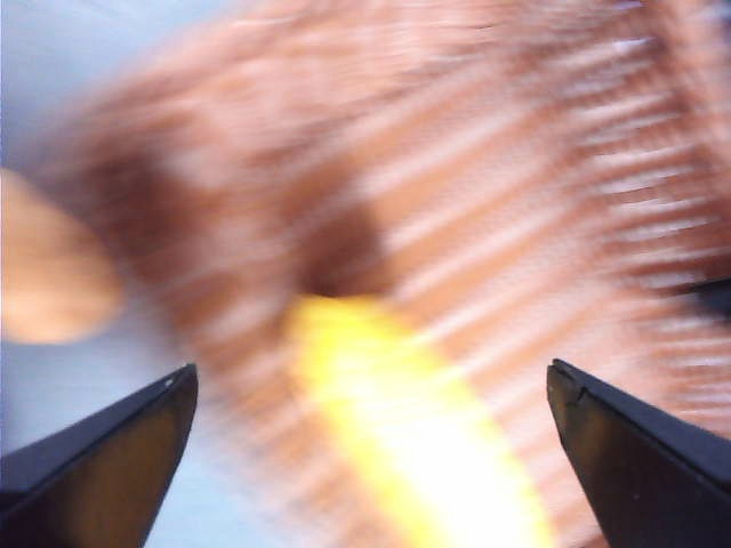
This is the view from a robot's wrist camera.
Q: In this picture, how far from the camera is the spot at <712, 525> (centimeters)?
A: about 6.4 centimeters
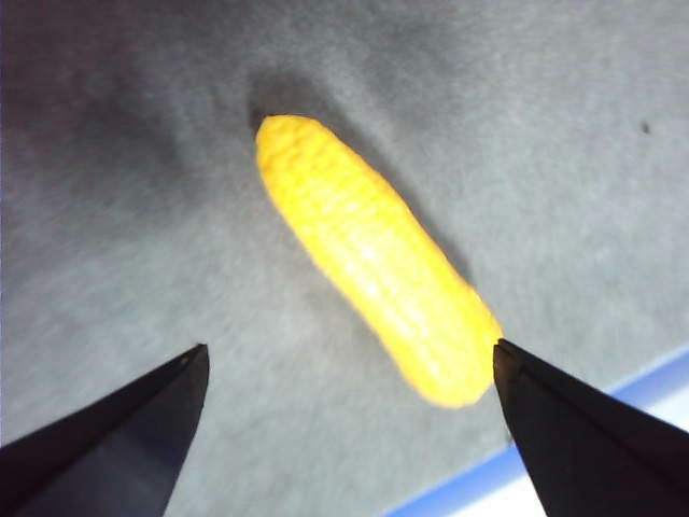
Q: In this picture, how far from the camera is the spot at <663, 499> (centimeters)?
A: about 7.3 centimeters
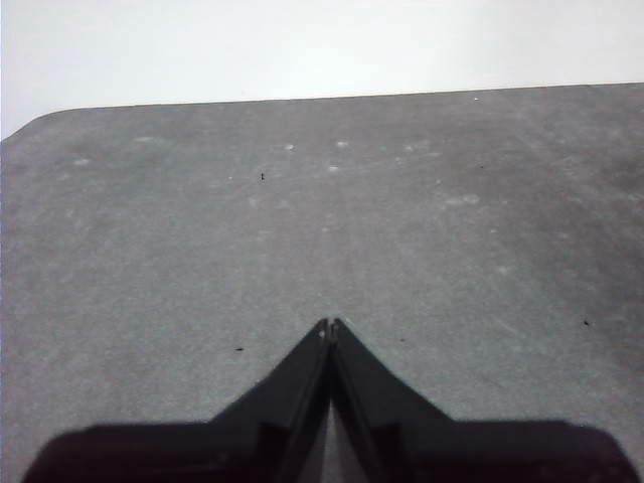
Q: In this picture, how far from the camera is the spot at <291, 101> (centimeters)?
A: about 69.9 centimeters
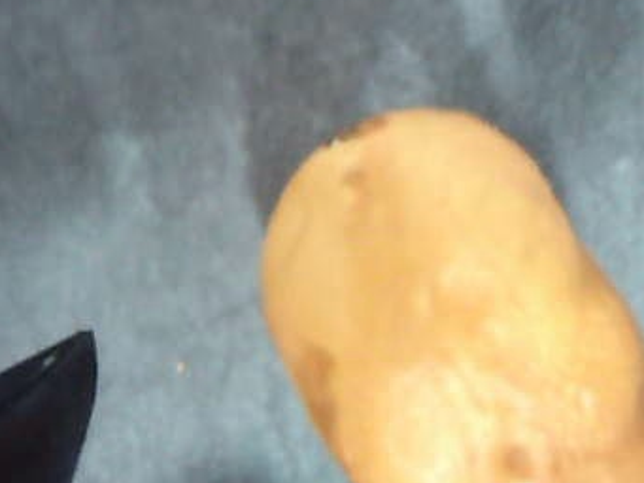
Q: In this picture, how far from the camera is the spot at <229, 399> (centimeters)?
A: about 18.4 centimeters
